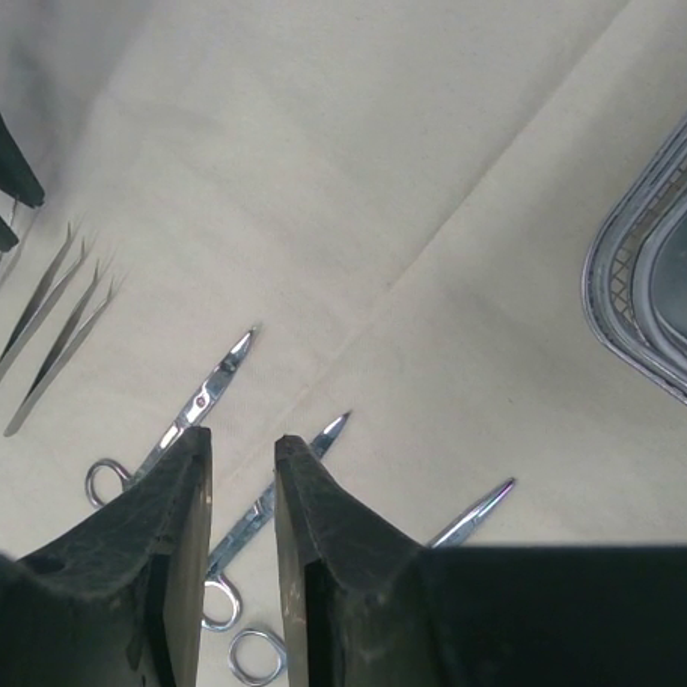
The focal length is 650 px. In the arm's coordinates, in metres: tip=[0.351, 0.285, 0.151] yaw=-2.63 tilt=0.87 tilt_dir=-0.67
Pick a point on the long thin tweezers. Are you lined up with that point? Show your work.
Long thin tweezers: at (45, 297)
Spot straight below the gripper: (376, 388)
Error right in the image ≈ -0.174 m
Error up in the image ≈ 0.041 m
Image right, in the arm's axes = (cos(yaw), sin(yaw)) = (cos(-2.63), sin(-2.63)) = (-0.872, -0.490)
Image up, in the arm's axes = (-sin(yaw), cos(yaw)) = (0.490, -0.872)
Move = error right × image right + error up × image up = -0.174 × (-0.872, -0.490) + 0.041 × (0.490, -0.872) = (0.172, 0.050) m
Goal = tip + move = (0.351, 0.285) + (0.172, 0.050) = (0.523, 0.335) m
Distance to move = √(0.172² + 0.050²) = 0.179 m
Lined up (within 0.02 m)? 0.179 ≥ 0.02, so no
